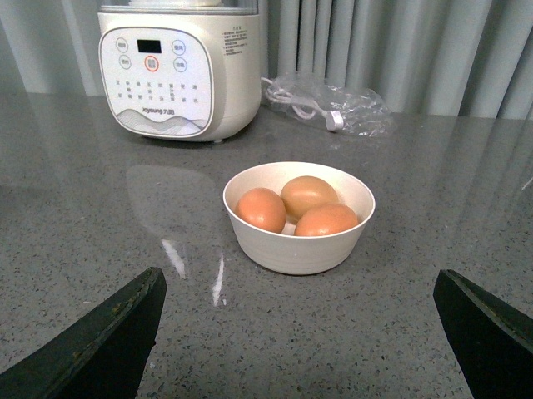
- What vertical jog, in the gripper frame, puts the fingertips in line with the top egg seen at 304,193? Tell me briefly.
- It's 6.2 cm down in the gripper's frame.
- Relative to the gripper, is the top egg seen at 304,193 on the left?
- No.
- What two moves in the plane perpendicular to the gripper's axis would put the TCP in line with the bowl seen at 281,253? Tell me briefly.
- Move 0.2 cm right and 7.4 cm down.
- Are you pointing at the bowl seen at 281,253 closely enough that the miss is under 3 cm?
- No.
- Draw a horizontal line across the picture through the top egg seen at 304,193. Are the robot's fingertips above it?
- No.
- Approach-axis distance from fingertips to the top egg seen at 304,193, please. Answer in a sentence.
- The forward offset of the top egg seen at 304,193 from the gripper's fingertips along the approach axis is 16.9 cm.
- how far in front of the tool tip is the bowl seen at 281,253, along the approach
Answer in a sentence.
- The forward offset of the bowl seen at 281,253 from the gripper's fingertips along the approach axis is 10.5 cm.
